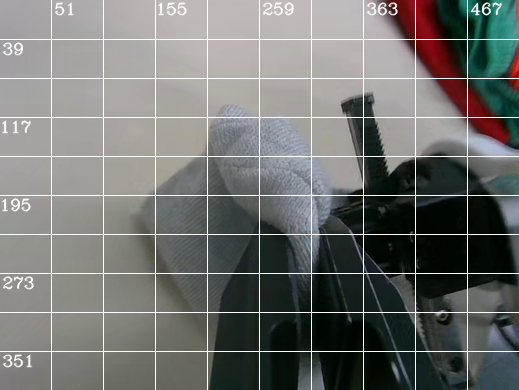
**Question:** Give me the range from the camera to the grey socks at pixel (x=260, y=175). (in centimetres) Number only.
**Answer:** 7.9

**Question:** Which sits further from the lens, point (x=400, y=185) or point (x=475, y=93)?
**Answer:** point (x=475, y=93)

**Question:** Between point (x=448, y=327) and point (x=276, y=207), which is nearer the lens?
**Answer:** point (x=276, y=207)

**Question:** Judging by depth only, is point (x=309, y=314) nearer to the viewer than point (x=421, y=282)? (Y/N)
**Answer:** Y.

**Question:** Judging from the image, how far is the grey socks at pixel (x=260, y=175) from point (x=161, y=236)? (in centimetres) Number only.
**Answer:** 5.3

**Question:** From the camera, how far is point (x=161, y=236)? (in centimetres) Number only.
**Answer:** 11.4

